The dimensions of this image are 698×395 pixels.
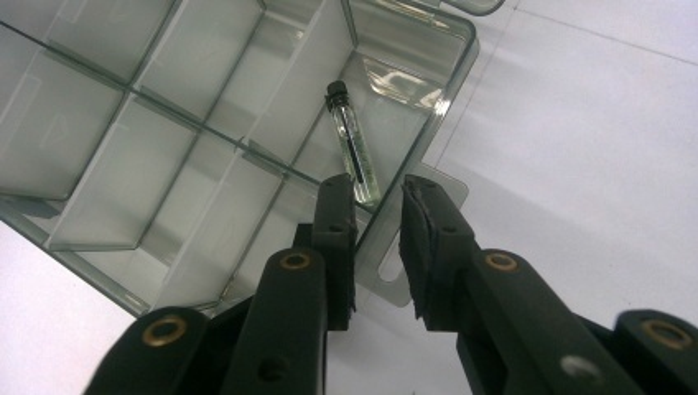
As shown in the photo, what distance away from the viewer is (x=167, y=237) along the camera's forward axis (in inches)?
6.27

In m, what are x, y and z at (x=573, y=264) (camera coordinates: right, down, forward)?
(0.082, 0.024, 0.129)

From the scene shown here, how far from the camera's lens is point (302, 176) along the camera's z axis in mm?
145

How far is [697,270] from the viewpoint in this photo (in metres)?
0.12

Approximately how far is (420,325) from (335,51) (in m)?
0.11

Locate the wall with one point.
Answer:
(448, 84)

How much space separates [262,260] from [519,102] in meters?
0.12

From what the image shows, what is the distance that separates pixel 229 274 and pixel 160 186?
0.05 meters

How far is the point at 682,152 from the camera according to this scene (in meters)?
0.13

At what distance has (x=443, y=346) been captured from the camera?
0.13m

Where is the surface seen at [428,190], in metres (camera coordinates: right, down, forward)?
(0.020, -0.002, 0.090)

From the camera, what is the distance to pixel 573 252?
0.426 ft

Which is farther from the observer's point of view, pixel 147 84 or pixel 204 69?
pixel 204 69

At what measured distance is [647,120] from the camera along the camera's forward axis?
132 millimetres

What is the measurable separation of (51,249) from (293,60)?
0.350 ft

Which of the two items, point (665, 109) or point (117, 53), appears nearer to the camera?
point (665, 109)

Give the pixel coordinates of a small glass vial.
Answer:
[354,144]

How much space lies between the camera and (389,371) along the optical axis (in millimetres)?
135

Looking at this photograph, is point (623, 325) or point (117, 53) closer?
point (623, 325)
